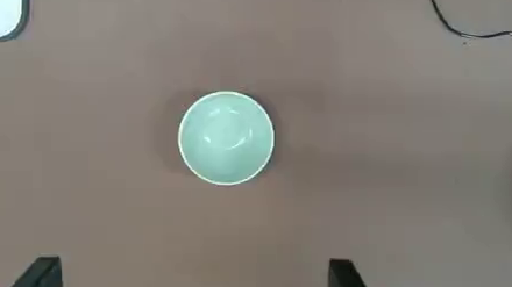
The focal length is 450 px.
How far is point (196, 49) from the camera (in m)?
0.603
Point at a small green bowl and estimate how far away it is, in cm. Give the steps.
Location: (227, 140)
Opposite edges: (178, 138), (275, 138)
Span in the image = 275 - 178 = 97 px
Physical span ≈ 12.4 cm
Distance from the camera = focal length · physical span / span in the image = 450 · 12.4 / 97 = 57.5 cm
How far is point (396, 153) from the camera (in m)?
0.622
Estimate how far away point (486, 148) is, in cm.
62.0
